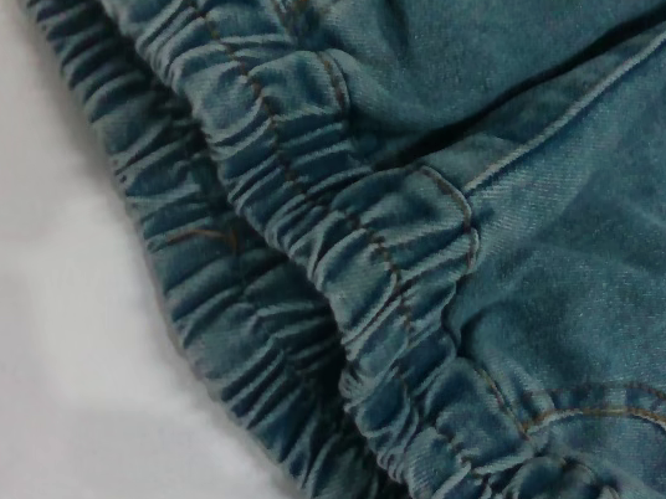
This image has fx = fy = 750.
### Check the photo: how much farther is the spot at pixel (557, 345) than the spot at pixel (209, 373)? Answer in cm. Answer in JSON.
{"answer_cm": 3.5}

### Looking at this photo, is the spot at pixel (534, 57) or the puckered waistband at (357, 251) farther from where the picture was taken? Answer in JSON.
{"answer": "spot at pixel (534, 57)"}

### how far away is the spot at pixel (491, 322) from the camera in this shot
Answer in cm. Answer in JSON.
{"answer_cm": 21.1}

### Tell me the distance from the viewpoint to the spot at pixel (71, 397). Answer in cm. Answer in JSON.
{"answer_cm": 16.9}

### What is the true 3D distance from the puckered waistband at (357, 251) to the spot at pixel (534, 57)? Answer in cm. Answer in JSON.
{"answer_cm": 9.9}

### What's the distance from my viewpoint to the spot at pixel (362, 325)? Answer in cm. Answer in JSON.
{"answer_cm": 17.6}

### Depth estimate for the spot at pixel (242, 52), please. Answer in cm. Answer in JSON.
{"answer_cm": 18.9}

